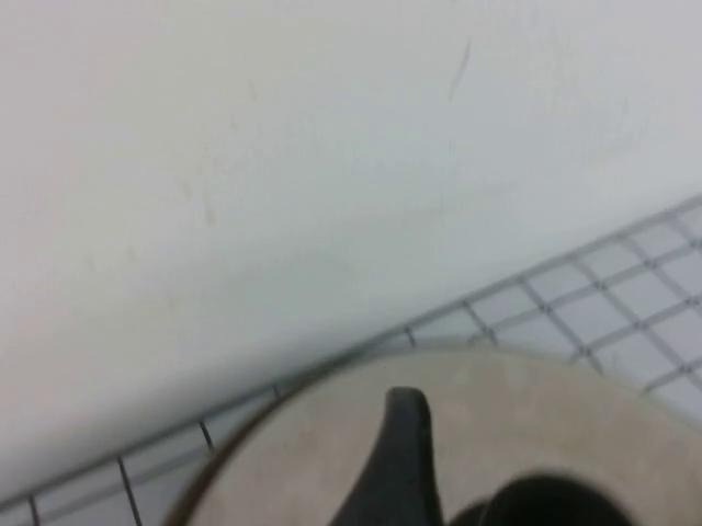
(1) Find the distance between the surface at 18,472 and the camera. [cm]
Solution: 38.3 centimeters
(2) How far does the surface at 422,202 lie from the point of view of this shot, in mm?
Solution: 414 millimeters
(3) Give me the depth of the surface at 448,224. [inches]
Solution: 17.3 inches
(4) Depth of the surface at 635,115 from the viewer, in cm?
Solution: 46.2 centimeters
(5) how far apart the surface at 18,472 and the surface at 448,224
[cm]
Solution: 30.0 centimeters
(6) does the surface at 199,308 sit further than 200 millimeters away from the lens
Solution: yes
